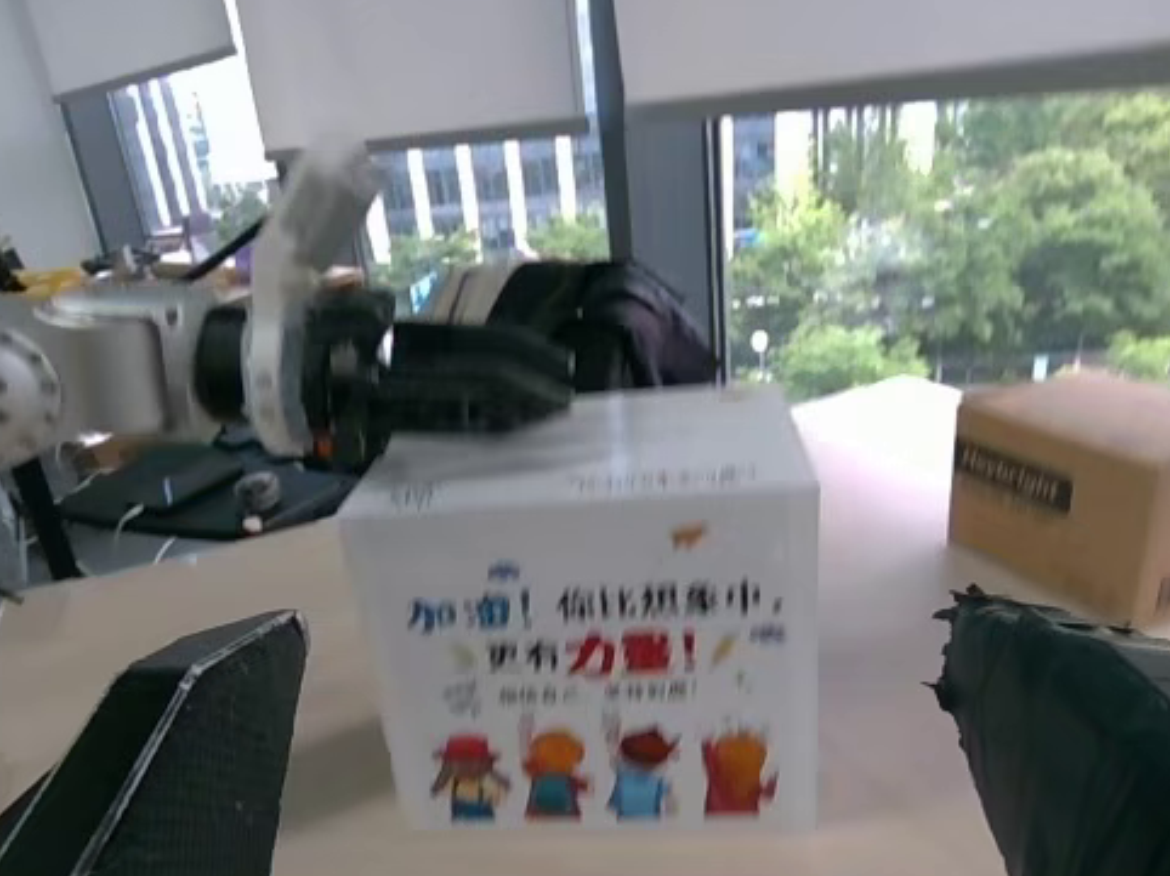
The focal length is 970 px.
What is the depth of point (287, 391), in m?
0.349
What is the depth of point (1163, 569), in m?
0.440
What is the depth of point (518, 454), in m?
0.356
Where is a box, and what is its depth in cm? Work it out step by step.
Location: (581, 619)
Edges: (360, 609), (814, 609)
Span in pixels = 814 - 360 = 454 px
True span ≈ 15.6 cm
Depth = focal length * true span / span in pixels = 970 * 15.6 / 454 = 33.3 cm
